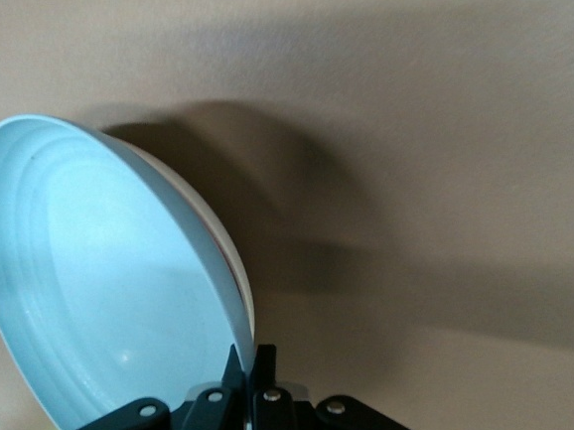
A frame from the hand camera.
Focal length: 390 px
further back: the spot at pixel [66, 108] or the spot at pixel [51, 223]	spot at pixel [66, 108]
further back: the spot at pixel [100, 280] or the spot at pixel [71, 144]	spot at pixel [100, 280]
further back: the spot at pixel [542, 118] or the spot at pixel [174, 321]	spot at pixel [174, 321]
line length the spot at pixel [66, 108] to the spot at pixel [51, 223] (cm)	9.0
the spot at pixel [537, 215] z distance from camera (cm)	15.7
range the spot at pixel [71, 144] to the spot at pixel [537, 215] (cm)	19.5
estimated 3D distance, the spot at pixel [542, 118] to the spot at pixel [100, 280] (cm)	21.6
